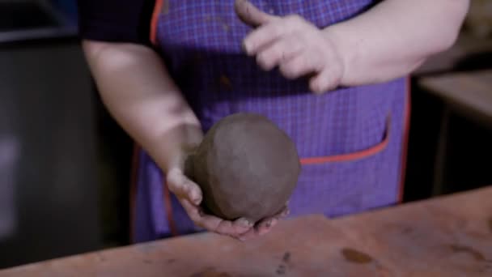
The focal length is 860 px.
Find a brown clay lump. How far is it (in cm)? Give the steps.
Pixel: (245, 168)
Endpoints: (191, 177), (298, 158)
Apparent size = sqrt((298 - 191)^2 + (177 - 158)^2) = 109 px
True size: about 15.5 cm
Depth = focal length * true size / apparent size = 860 * 15.5 / 109 = 122.3 cm
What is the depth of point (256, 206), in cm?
123.5
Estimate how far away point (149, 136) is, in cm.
140.3
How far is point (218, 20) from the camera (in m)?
1.434
